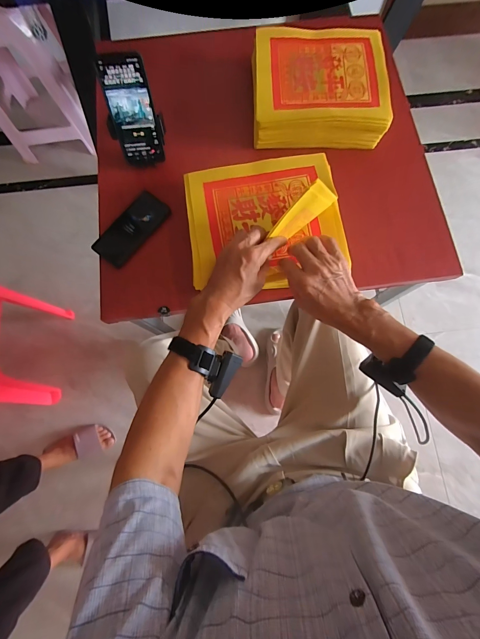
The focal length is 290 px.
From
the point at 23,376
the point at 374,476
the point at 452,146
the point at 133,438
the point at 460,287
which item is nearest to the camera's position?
the point at 133,438

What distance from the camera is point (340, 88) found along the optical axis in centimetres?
56.0

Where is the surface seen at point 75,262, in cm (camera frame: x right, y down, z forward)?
(-67.5, -23.4, 118.3)

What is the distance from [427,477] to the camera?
0.965 meters

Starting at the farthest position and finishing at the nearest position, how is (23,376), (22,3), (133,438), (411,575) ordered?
(23,376) > (22,3) > (133,438) > (411,575)

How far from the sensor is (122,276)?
550mm

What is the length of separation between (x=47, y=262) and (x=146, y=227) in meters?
0.828

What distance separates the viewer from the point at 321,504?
0.333 m

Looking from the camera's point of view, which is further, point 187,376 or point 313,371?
point 313,371

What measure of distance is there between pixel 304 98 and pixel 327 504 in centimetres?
68.0

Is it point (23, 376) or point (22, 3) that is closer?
point (22, 3)

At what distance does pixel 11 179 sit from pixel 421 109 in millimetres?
1860

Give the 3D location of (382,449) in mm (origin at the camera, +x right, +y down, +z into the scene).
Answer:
(231, 211, 465)

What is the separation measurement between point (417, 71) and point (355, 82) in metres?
1.310

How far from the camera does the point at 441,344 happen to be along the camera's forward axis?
3.517 ft

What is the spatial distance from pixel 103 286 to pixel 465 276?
1305 mm

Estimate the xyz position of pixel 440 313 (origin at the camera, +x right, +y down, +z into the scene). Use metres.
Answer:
(0.780, -0.023, 1.117)

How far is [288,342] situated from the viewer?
653 mm

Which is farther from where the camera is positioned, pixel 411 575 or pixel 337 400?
pixel 337 400

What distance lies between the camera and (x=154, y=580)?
0.236 m

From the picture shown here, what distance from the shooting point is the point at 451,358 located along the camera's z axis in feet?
1.180

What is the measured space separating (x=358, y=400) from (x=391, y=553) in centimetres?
29.8

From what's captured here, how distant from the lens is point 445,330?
1098mm
